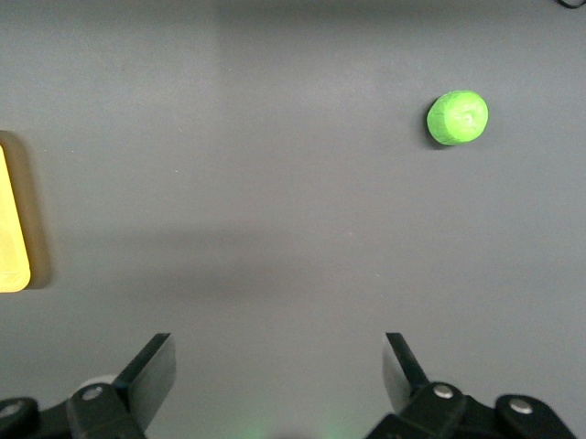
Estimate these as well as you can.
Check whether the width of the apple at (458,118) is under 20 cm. Yes.
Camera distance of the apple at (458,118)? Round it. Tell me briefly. Somewhere near 46 cm.
